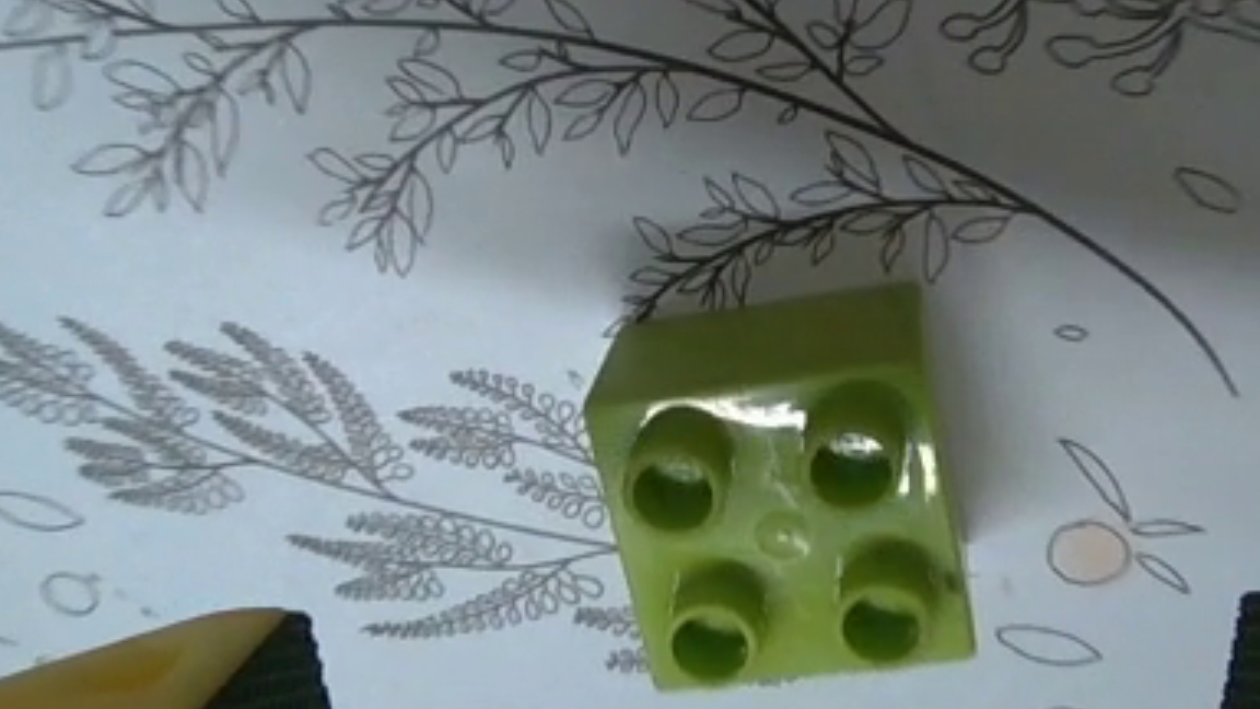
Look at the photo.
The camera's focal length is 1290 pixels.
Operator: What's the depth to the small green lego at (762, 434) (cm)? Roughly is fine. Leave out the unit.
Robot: 11
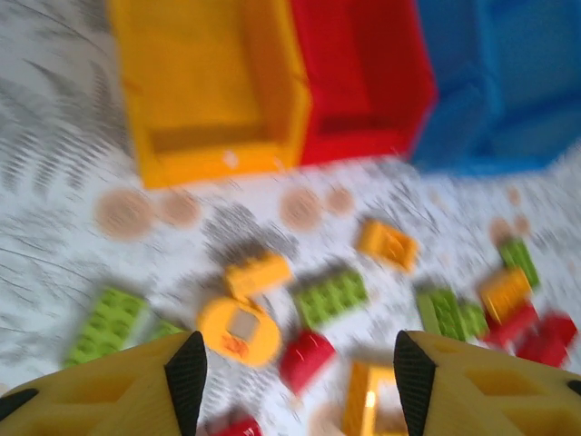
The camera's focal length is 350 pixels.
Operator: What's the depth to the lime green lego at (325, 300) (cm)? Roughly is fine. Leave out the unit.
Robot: 30
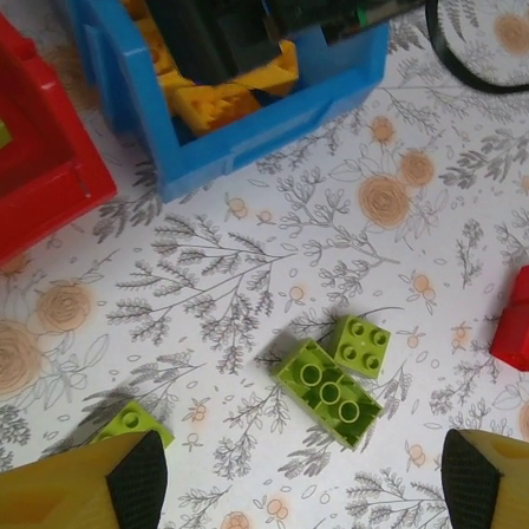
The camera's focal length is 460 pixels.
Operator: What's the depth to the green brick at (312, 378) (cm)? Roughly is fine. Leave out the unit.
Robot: 28
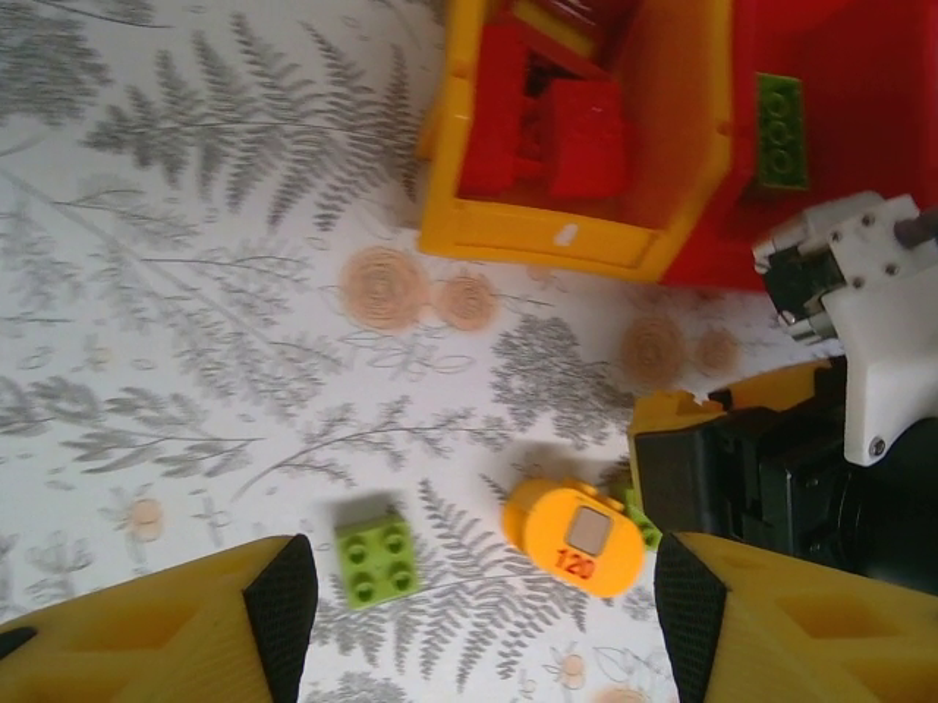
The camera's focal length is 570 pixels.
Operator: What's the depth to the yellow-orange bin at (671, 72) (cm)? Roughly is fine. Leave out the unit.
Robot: 26
